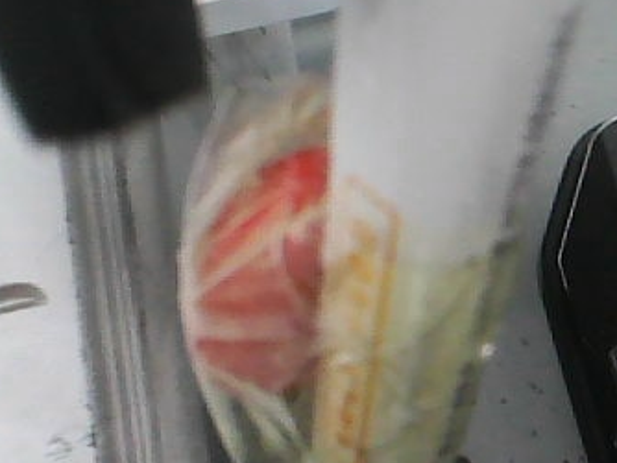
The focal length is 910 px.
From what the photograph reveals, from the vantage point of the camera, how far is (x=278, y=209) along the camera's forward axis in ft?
0.275

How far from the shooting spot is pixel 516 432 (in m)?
0.950

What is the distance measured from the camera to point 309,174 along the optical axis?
3.28 inches

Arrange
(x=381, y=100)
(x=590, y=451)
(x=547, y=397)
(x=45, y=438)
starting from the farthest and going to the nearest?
(x=547, y=397)
(x=590, y=451)
(x=45, y=438)
(x=381, y=100)

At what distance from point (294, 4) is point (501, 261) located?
0.308 meters

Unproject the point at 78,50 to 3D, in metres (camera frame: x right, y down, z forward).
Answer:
(-0.027, -0.021, 0.110)

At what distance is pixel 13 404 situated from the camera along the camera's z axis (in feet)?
0.548

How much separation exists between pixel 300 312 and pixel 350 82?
0.028 m

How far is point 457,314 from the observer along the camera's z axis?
7.1 centimetres

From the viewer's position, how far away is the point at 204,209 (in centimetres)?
8.7

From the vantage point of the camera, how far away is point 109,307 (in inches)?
7.03

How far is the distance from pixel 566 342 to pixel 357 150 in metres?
0.876

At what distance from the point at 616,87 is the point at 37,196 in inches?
35.78

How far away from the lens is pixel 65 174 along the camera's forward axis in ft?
0.607

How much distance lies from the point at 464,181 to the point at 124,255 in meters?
0.125

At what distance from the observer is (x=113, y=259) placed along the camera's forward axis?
180 millimetres

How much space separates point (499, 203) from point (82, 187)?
13.1cm

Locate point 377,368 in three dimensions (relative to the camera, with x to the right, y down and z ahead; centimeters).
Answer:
(0.6, 1.2, 7.6)

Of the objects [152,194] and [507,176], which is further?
[152,194]

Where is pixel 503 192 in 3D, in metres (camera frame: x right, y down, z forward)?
(0.014, -0.003, 0.066)

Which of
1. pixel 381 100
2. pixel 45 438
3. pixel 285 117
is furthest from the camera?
pixel 45 438

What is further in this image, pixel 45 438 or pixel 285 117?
pixel 45 438

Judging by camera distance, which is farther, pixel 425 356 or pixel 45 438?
pixel 45 438
